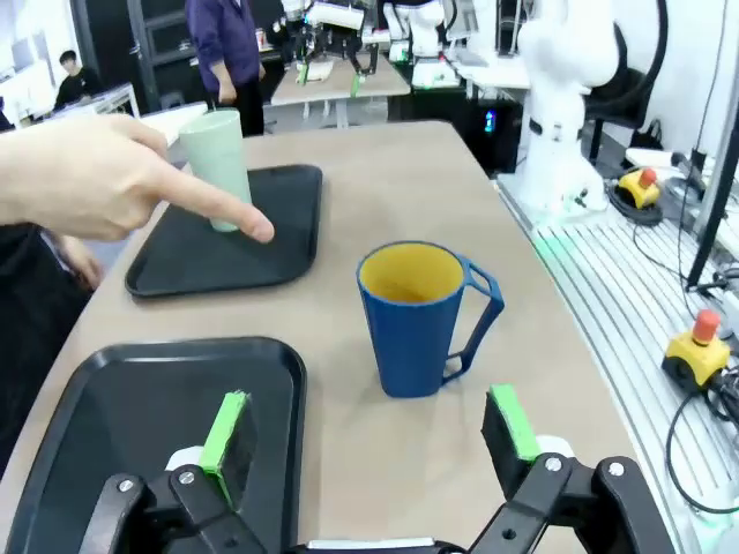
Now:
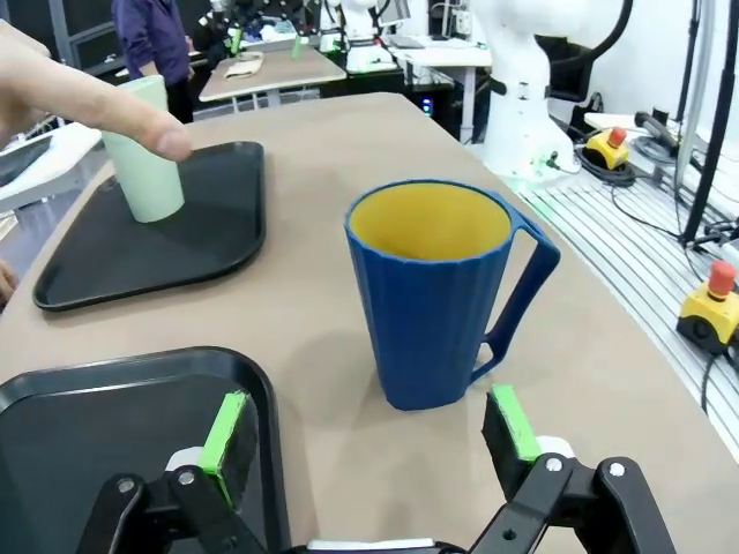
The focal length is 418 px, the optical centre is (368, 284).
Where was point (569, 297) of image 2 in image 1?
[541, 330]
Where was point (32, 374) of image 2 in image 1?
[125, 344]
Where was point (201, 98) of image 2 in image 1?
[272, 101]
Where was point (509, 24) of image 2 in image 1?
[549, 69]
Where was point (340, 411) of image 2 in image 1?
[349, 392]
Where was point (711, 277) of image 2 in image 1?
[696, 324]
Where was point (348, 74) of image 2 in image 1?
[412, 89]
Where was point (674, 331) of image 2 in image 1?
[660, 369]
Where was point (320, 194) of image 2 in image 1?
[363, 222]
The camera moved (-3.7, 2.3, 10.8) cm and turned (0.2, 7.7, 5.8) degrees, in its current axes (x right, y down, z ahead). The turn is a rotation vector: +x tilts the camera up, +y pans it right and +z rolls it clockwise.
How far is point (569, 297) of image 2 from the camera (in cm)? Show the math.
Match in image 1: (541, 330)
Lens distortion: too large to triangulate
Depth ≈ 31.1 cm
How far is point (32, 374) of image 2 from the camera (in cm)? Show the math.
Match in image 1: (125, 344)
Lens distortion: too large to triangulate
Depth ≈ 24.6 cm
